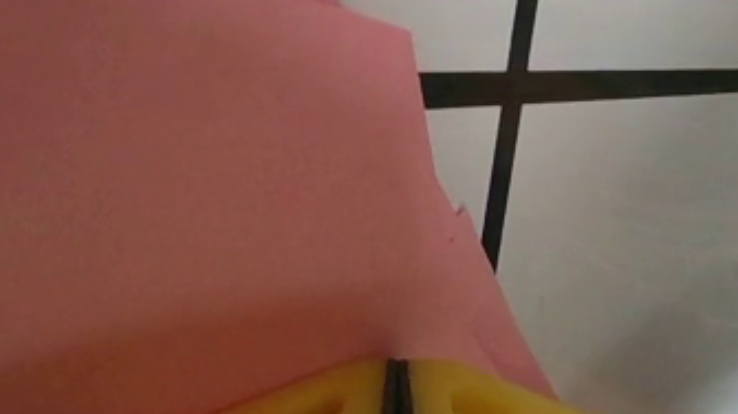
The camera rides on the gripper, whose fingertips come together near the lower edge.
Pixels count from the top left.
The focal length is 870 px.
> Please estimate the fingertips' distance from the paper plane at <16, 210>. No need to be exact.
About 2 in.
